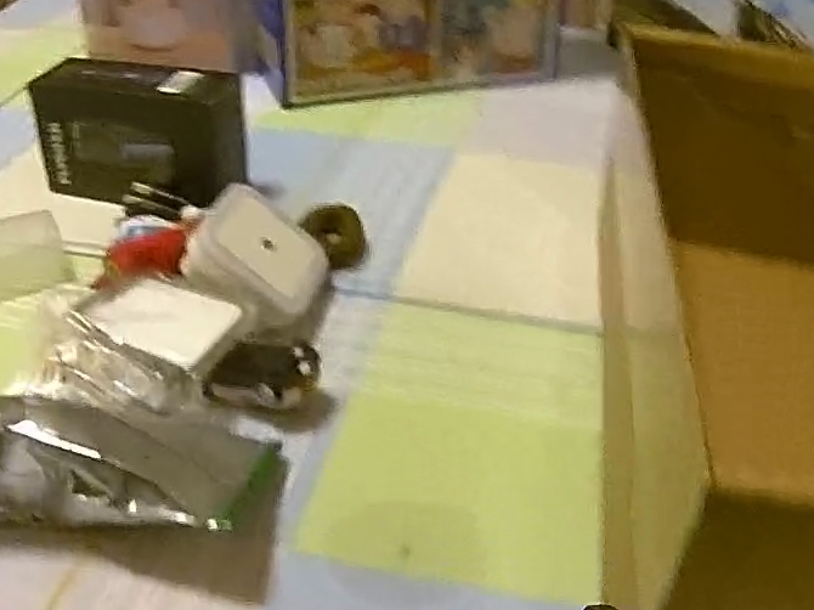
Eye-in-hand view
the black box located at x=141, y=137 how wide
Options: 2.8 inches | 2.0 inches
Answer:
2.8 inches
Tell me how far it is between the small black toy car located at x=267, y=374 and the red packet located at x=153, y=248.
Options: 1.5 inches | 2.5 inches | 4.0 inches | 6.4 inches
Answer:
4.0 inches
The black box located at x=141, y=137 and the small black toy car located at x=267, y=374: which of them is farther from the lens?
Options: the small black toy car | the black box
Answer:
the black box
which is nearer, the translucent case located at x=0, y=260 or the white square box located at x=164, y=321
Options: the translucent case | the white square box
Answer:
the white square box
Work out which of the red packet located at x=153, y=248 and the crumpled silver foil bag located at x=43, y=467 is closer to the camera.
Options: the crumpled silver foil bag | the red packet
Answer:
the crumpled silver foil bag
